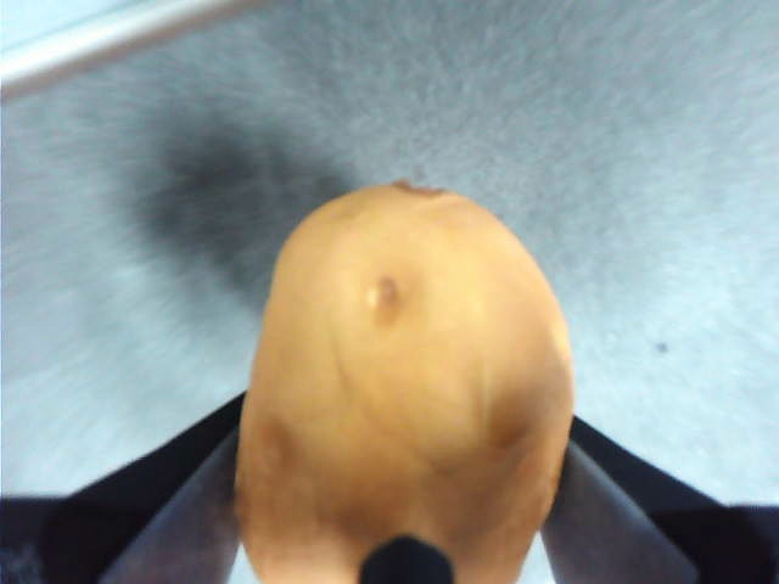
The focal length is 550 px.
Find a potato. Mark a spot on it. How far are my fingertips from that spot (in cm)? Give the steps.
Where the fingertips would meet: pixel (398, 396), depth ~ 13.4 cm
Potato: pixel (409, 389), depth ~ 7.7 cm
Forward = object depth - fingertip depth = 7.7 - 13.4 = -5.7 cm
Right of the fingertips ~ 0.2 cm
Down from the fingertips ~ -1.2 cm
Distance = sqrt(forward**2 + right**2 + down**2) = sqrt((-5.7)**2 + 0.2**2 + (-1.2)**2) = 5.8 cm
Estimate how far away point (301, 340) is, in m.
0.082
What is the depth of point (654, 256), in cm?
15.4
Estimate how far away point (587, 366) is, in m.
0.164
